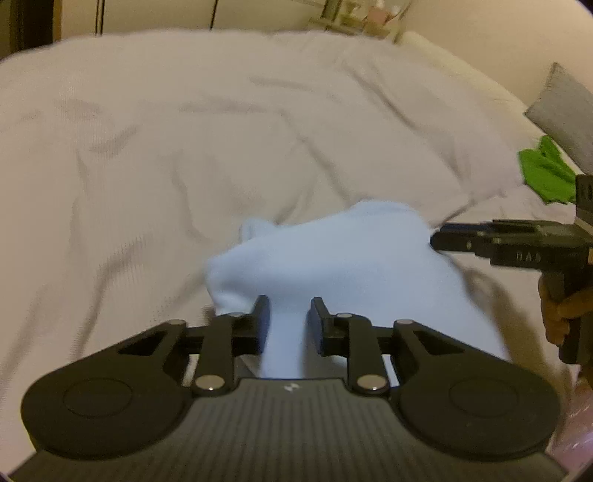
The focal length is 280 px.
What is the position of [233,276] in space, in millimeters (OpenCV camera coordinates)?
(-35, 22, 158)

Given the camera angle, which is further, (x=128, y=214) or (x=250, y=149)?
(x=250, y=149)

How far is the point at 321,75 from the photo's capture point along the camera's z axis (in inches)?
23.88

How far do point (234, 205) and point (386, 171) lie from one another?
244mm

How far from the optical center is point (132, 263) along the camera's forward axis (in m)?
0.18

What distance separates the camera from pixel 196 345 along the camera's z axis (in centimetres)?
8.9

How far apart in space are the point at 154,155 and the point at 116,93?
0.673 feet

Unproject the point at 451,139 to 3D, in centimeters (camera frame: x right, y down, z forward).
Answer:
(35.8, -22.4, 51.3)

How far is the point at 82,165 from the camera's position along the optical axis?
0.22 metres

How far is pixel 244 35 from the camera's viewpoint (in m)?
0.81

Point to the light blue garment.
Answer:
[334,259]

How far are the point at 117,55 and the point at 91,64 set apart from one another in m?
0.09

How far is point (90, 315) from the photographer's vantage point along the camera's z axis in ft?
0.47

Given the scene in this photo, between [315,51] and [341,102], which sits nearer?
[341,102]

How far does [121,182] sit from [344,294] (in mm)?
224

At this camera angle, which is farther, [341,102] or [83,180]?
[341,102]

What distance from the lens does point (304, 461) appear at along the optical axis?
0.04 meters

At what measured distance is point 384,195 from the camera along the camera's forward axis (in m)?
0.34
